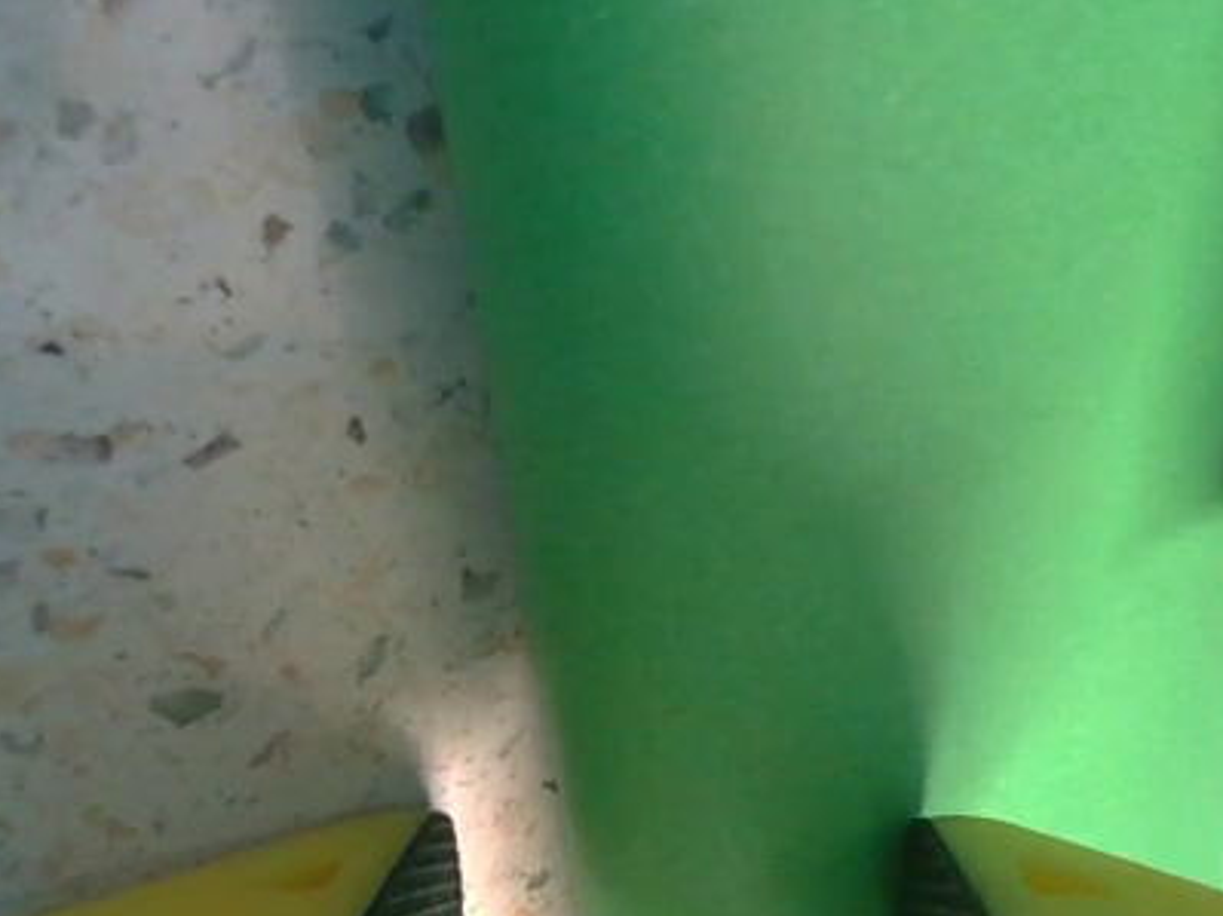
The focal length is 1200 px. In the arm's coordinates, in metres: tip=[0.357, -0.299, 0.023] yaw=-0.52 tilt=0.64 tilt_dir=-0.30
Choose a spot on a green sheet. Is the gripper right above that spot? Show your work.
Green sheet: pixel (896, 50)
Spot straight below the gripper: (675, 869)
Error right in the picture ≈ 0.011 m
Error up in the picture ≈ 0.062 m
Picture right, in the arm's axes = (cos(yaw), sin(yaw)) = (cos(-0.52), sin(-0.52)) = (0.868, -0.497)
Picture up, in the arm's axes = (-sin(yaw), cos(yaw)) = (0.497, 0.868)
Move = error right × picture right + error up × picture up = 0.011 × (0.868, -0.497) + 0.062 × (0.497, 0.868) = (0.040, 0.048) m
Goal = tip + move = (0.357, -0.299) + (0.040, 0.048) = (0.397, -0.251) m
Length of the move = √(0.040² + 0.048²) = 0.062 m
Lined up (within 0.02 m)? 0.062 ≥ 0.02, so no
